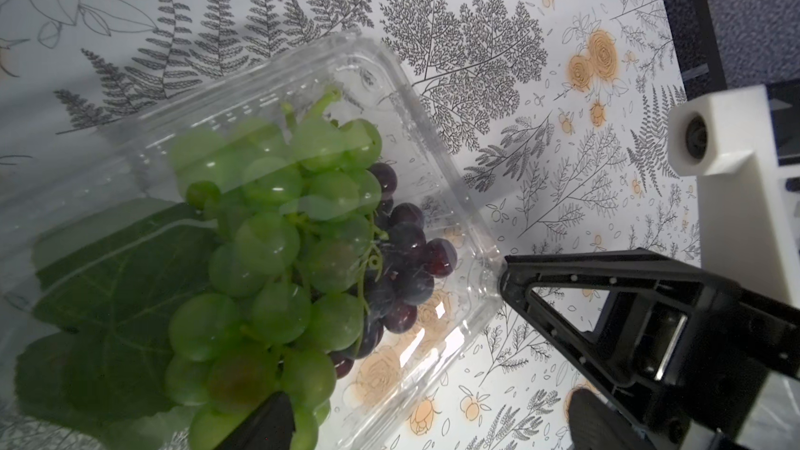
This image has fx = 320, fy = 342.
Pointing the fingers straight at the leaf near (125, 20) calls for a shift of 13.2 centimetres left and 9.9 centimetres up.
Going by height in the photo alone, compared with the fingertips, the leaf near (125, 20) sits higher.
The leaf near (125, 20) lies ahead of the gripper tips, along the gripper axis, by 10.1 centimetres.
